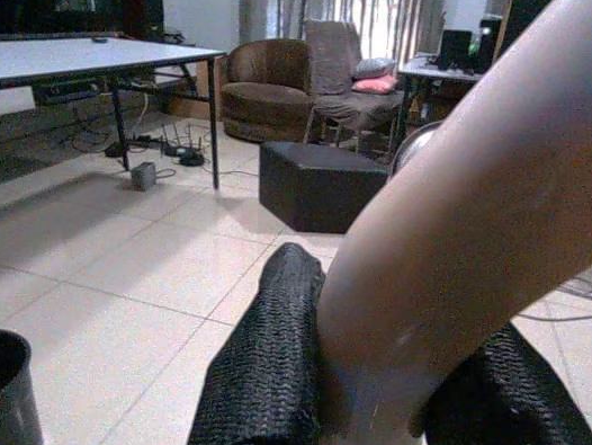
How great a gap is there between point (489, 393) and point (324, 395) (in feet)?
0.081

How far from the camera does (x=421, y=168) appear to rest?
0.189ft

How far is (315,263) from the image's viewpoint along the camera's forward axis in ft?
0.271

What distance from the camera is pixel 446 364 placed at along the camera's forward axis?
0.061 m

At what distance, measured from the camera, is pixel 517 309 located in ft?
0.192

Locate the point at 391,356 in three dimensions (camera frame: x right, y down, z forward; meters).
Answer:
(0.013, 0.018, 0.060)

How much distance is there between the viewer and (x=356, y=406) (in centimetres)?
6.6

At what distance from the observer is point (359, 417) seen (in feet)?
0.220

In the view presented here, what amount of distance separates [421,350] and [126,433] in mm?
1126

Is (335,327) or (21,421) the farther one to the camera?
(21,421)

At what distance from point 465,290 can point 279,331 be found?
0.024 m

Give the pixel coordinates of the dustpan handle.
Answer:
(468, 228)

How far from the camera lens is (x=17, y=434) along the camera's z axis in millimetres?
879

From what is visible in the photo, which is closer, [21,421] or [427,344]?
[427,344]

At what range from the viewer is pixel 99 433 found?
101.5 centimetres

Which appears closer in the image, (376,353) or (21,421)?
(376,353)

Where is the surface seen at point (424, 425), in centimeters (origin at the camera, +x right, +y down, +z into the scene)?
(2.0, 3.2, 6.9)
